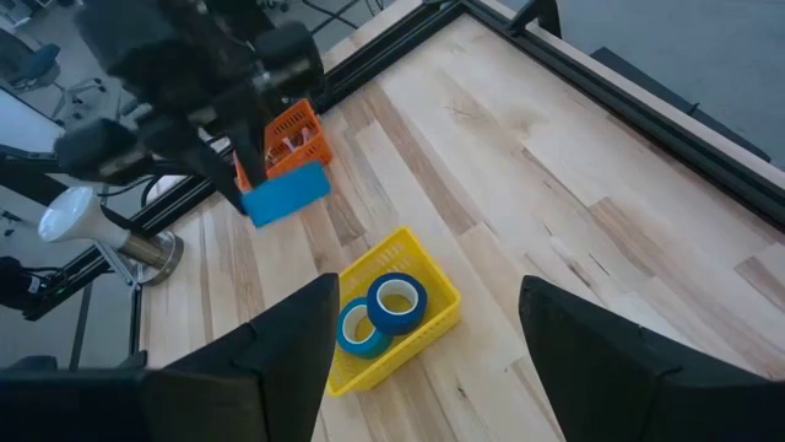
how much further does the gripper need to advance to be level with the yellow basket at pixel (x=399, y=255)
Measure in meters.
0.308
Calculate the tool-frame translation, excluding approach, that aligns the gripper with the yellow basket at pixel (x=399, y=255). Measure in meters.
left: 0.004, down: 0.135
